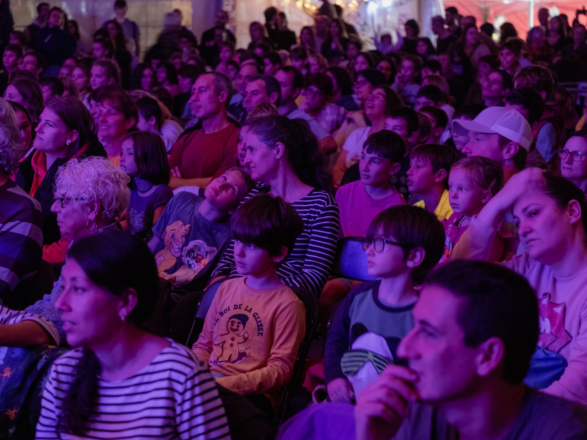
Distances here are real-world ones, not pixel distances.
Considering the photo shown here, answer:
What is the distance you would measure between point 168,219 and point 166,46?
928 cm

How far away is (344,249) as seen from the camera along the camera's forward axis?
3169 millimetres

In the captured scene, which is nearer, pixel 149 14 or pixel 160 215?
pixel 160 215

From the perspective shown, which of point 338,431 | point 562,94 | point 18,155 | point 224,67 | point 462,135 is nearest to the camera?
point 338,431

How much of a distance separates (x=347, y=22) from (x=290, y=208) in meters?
12.2

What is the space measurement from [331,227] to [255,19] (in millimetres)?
10954

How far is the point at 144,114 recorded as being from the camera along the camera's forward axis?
19.2 feet

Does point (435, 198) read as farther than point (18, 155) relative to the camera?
Yes

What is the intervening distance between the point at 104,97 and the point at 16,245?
2.42 m

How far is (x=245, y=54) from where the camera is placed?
350 inches

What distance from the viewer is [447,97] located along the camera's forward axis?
7036 mm

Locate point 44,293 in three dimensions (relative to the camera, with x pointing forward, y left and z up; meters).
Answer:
(2.85, 1.00, -0.30)

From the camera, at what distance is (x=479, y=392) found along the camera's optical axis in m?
1.35

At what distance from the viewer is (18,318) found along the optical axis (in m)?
2.08

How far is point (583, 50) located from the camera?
9.83 m

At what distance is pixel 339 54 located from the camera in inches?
443

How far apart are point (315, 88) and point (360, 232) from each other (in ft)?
10.1

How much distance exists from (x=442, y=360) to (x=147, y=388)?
0.68 m

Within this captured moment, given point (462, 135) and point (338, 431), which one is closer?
point (338, 431)

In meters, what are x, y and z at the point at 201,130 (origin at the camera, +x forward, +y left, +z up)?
(5.21, 0.67, 0.65)

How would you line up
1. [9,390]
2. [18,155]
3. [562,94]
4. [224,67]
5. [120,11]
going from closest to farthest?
[9,390]
[18,155]
[562,94]
[224,67]
[120,11]

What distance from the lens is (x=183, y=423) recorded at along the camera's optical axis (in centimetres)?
160

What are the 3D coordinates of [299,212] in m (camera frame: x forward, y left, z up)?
(3.20, -0.03, 0.03)
